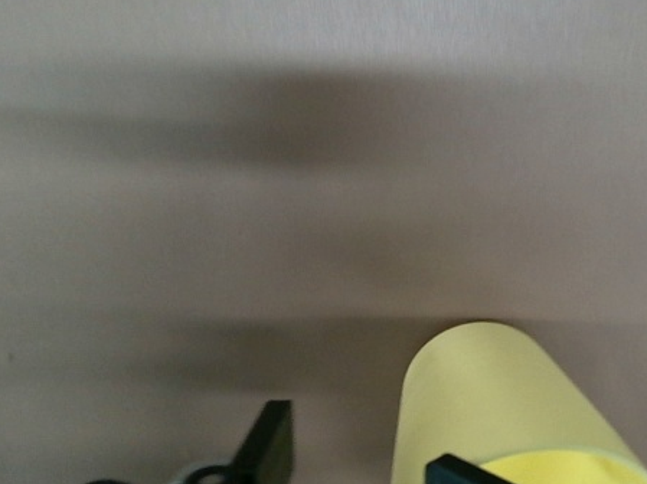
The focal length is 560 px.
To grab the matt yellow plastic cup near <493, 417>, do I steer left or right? right
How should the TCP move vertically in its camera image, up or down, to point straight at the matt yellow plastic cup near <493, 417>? up
